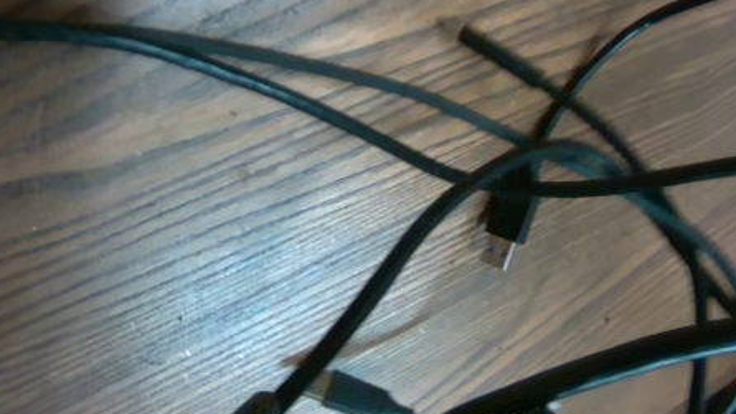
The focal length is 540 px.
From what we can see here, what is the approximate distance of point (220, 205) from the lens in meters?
0.174

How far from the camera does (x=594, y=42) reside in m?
0.208

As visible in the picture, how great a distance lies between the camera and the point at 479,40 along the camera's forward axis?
18.5 cm

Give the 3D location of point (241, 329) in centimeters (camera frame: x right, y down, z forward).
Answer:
(-4.6, 4.5, 19.7)

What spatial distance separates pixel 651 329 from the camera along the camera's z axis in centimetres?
31.9

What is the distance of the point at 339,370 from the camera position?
0.739 ft

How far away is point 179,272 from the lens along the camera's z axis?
0.178 meters

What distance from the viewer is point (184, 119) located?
0.159 m

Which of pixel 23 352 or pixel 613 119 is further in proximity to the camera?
pixel 613 119

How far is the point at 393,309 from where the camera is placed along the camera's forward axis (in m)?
0.224

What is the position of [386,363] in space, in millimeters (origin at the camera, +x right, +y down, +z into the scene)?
(9, 70, 236)

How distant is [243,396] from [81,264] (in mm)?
82

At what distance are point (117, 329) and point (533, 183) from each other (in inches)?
6.35

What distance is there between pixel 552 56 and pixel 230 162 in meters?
0.125

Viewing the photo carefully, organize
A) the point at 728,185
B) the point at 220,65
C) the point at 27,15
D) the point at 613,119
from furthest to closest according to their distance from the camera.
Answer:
the point at 728,185, the point at 613,119, the point at 220,65, the point at 27,15

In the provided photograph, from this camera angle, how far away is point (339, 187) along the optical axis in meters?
0.189

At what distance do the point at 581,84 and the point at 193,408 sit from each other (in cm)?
19.6

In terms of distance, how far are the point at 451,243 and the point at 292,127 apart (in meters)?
0.085

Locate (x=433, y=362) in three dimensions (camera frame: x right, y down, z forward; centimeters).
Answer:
(3.1, 7.3, 24.8)

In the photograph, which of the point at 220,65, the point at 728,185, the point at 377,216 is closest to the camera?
the point at 220,65

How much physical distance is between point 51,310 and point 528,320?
20.4 cm

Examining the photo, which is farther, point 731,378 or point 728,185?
point 731,378
